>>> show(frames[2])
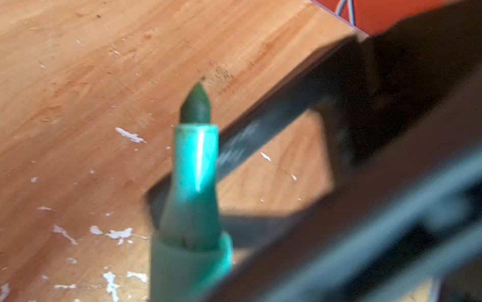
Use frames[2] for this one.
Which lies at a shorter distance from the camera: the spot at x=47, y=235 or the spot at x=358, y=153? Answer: The spot at x=358, y=153.
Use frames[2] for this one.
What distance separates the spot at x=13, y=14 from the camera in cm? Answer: 33.3 cm.
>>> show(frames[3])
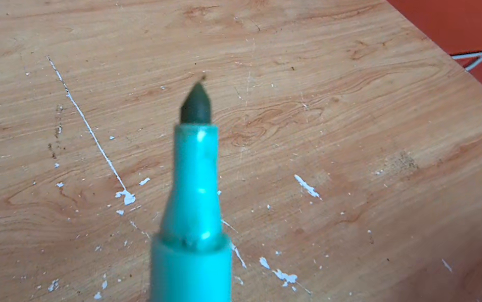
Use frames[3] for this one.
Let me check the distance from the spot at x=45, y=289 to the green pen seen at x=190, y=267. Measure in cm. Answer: 22.6 cm.
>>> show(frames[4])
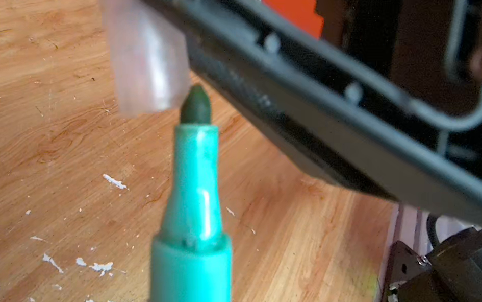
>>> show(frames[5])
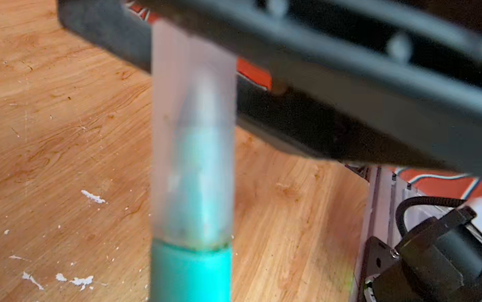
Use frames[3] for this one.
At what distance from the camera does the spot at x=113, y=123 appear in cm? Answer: 31.7 cm.
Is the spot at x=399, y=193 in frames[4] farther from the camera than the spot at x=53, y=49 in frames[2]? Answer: No.
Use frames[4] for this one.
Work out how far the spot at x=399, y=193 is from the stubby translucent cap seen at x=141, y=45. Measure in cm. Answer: 5.7 cm.
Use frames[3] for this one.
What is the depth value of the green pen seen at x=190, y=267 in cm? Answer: 5.7 cm.
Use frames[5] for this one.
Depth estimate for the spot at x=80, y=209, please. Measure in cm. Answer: 34.4 cm.
